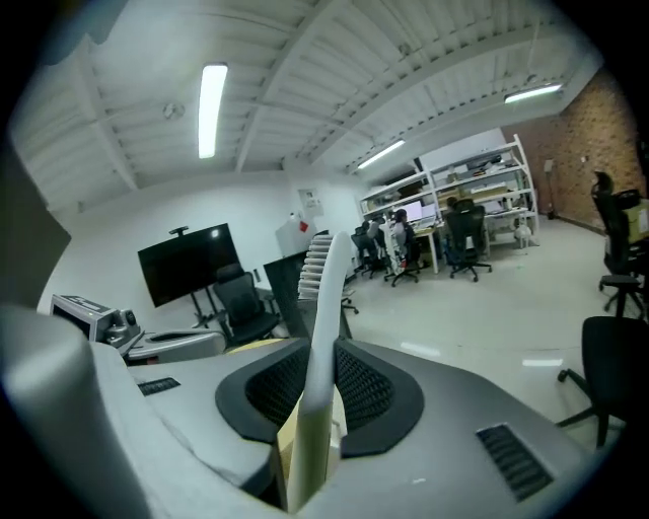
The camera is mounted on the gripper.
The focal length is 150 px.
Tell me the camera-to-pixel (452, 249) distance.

2.96 m.

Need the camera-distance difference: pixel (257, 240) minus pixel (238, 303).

1.42 m.

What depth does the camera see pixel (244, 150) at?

2.98 m.

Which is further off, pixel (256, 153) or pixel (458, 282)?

Pixel (256, 153).

